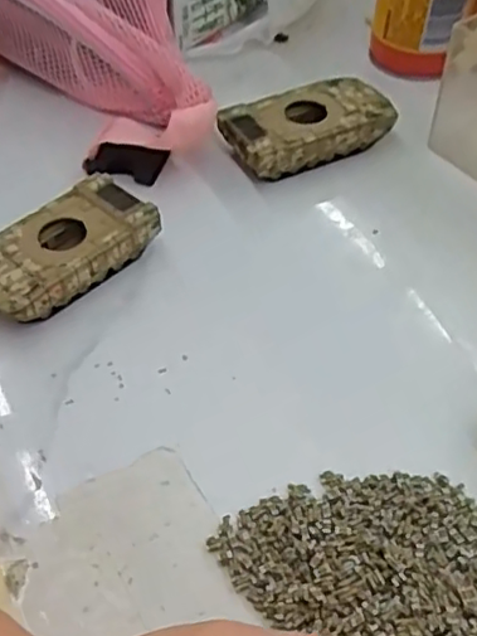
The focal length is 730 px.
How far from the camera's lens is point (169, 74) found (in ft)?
1.47

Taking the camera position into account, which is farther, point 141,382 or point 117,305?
point 117,305

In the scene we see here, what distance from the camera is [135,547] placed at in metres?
0.28

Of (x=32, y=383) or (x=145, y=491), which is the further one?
(x=32, y=383)

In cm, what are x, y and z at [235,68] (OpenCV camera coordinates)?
(-0.4, -17.1, 53.4)

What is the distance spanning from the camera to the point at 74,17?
437mm

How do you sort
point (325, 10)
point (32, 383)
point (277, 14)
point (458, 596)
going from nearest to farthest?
1. point (458, 596)
2. point (32, 383)
3. point (277, 14)
4. point (325, 10)

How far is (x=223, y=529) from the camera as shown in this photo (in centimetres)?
28.1

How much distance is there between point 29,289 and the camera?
1.127 feet

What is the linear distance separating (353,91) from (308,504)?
0.875 feet

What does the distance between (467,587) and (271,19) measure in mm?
392

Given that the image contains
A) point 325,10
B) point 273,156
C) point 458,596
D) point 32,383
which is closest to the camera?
point 458,596

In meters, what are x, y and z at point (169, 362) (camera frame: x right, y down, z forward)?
(-0.033, 0.021, 0.342)

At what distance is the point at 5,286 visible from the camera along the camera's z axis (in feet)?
1.14

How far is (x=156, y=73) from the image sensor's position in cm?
44.6

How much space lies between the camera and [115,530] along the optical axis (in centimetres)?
28.1

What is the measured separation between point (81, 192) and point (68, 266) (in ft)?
0.18

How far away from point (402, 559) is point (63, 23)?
35.3cm

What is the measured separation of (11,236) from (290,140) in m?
0.16

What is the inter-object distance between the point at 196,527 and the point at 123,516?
0.099ft

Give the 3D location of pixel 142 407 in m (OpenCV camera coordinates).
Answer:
(-0.043, 0.041, 0.324)

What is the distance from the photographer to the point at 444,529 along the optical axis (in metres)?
0.28

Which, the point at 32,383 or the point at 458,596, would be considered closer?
the point at 458,596
